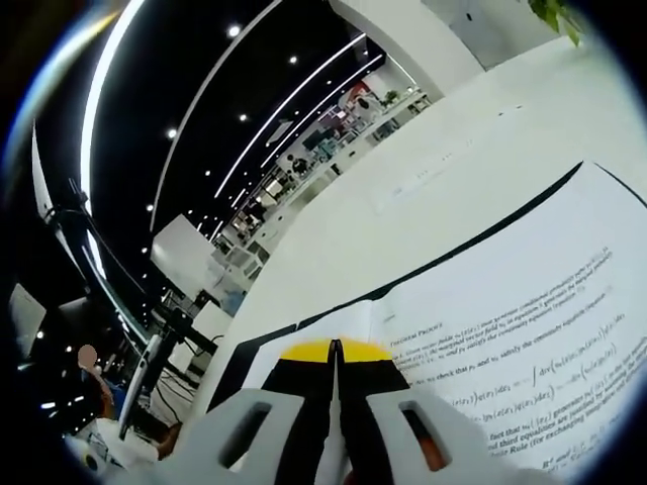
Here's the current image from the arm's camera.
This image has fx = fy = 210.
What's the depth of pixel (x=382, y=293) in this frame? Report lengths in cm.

I'd say 17.3 cm.

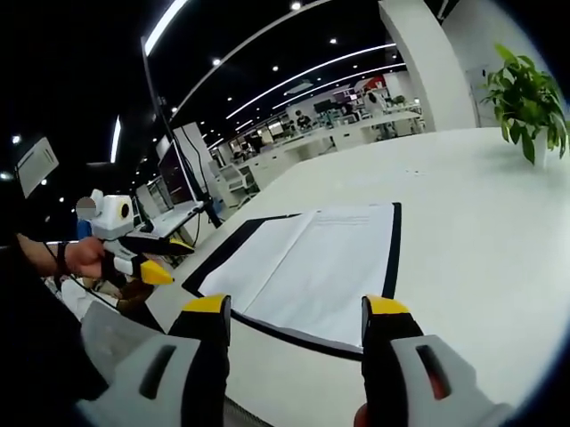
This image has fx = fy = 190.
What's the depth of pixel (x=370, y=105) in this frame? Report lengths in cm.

I'd say 340.8 cm.

